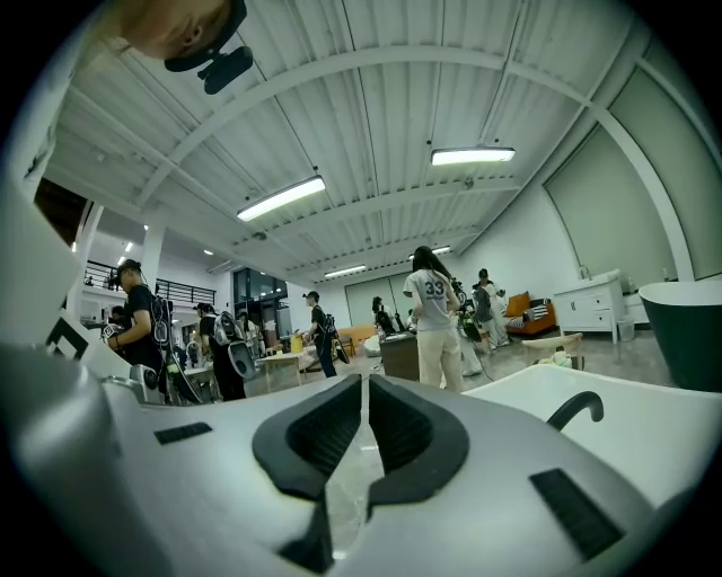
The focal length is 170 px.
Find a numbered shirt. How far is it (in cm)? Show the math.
Location: (422, 281)
Edges: (419, 270), (436, 329)
Size in the image = √((436 - 419)² + (329 - 270)²) = 61 px
True size ≈ 47.9 cm
Depth = focal length × true size / size in the image = 170 × 47.9 / 61 = 133.5 cm
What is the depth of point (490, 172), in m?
2.172
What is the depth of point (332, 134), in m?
1.423
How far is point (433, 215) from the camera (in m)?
3.448
